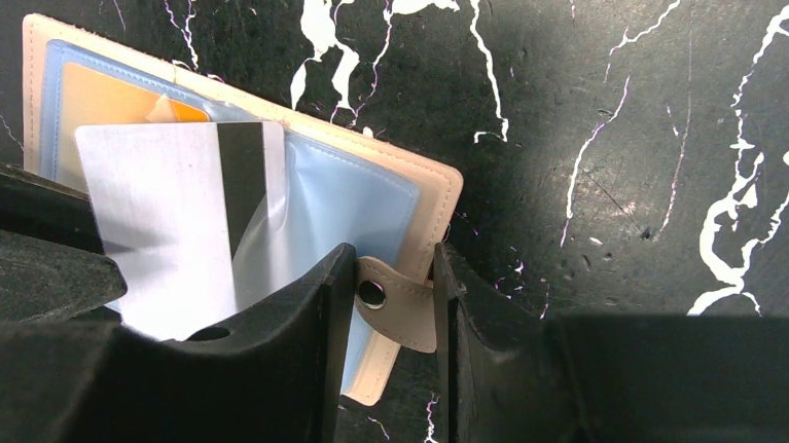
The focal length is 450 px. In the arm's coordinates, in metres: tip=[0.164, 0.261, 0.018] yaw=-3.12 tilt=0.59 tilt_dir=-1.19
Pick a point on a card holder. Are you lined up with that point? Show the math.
Card holder: at (64, 49)
Going straight down, the gripper lands at: (392, 253)
Gap right in the picture ≈ -0.117 m
Gap up in the picture ≈ 0.066 m
Picture right, in the arm's axes = (cos(yaw), sin(yaw)) = (cos(-3.12), sin(-3.12)) = (-1.000, -0.022)
Picture up, in the arm's axes = (-sin(yaw), cos(yaw)) = (0.022, -1.000)
Move = gap right × picture right + gap up × picture up = -0.117 × (-1.000, -0.022) + 0.066 × (0.022, -1.000) = (0.118, -0.063) m
Goal = tip + move = (0.164, 0.261) + (0.118, -0.063) = (0.282, 0.198) m
Length of the move = √(0.118² + (-0.063)²) = 0.134 m
Lined up (within 0.02 m)? 0.134 ≥ 0.02, so no
